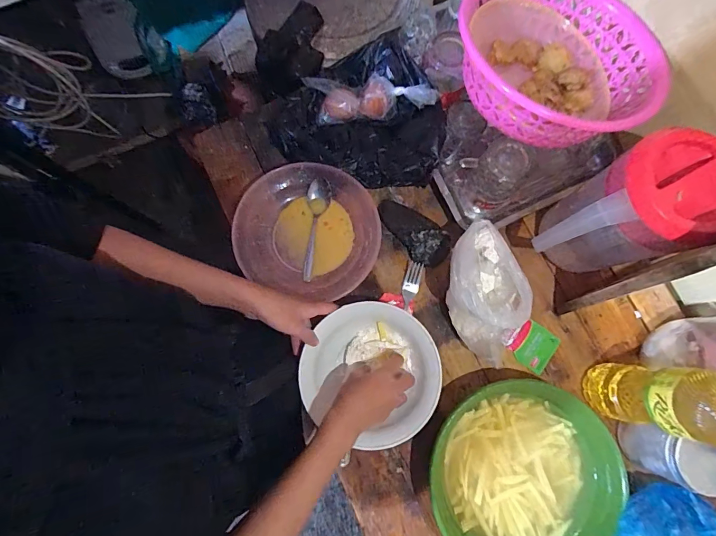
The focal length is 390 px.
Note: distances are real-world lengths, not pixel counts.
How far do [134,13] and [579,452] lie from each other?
5.592ft

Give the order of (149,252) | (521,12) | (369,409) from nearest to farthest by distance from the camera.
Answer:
(149,252) → (369,409) → (521,12)

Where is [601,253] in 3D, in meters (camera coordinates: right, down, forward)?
(0.325, -0.019, 0.518)

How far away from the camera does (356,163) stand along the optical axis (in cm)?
61.0

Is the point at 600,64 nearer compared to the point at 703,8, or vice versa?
the point at 703,8

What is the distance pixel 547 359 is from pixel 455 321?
153 millimetres

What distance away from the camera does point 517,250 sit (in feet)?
2.053

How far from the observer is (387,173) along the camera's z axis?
60.8 centimetres

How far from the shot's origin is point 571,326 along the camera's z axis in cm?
60.4

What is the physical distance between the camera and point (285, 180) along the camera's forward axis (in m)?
0.612

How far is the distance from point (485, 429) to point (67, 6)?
1701 millimetres

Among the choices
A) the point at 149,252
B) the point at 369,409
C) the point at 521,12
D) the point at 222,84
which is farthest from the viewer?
the point at 222,84

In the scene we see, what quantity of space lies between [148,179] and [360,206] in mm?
1111

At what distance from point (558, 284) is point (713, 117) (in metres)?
0.281

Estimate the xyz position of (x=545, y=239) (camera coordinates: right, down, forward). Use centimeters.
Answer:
(23.9, -3.6, 49.3)

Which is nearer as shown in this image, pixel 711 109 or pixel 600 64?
pixel 711 109

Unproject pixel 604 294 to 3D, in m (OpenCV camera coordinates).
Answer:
(0.299, 0.032, 0.469)

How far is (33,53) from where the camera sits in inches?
38.84

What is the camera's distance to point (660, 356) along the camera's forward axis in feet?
1.775

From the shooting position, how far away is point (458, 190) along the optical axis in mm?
623

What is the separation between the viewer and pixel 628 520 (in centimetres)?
46.7

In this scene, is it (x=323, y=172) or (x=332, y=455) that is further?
(x=323, y=172)

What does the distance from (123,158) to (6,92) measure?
13.13 inches
